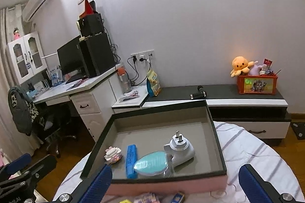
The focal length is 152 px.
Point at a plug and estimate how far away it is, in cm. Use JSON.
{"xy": [181, 149], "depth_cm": 29.2}
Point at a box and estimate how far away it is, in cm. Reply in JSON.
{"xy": [167, 185], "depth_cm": 23.9}
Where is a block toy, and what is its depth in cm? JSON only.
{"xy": [113, 154], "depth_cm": 33.3}
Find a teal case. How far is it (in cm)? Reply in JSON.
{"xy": [150, 163], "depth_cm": 28.4}
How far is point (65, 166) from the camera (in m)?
1.362
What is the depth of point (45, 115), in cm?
138.1
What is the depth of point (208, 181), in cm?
23.2
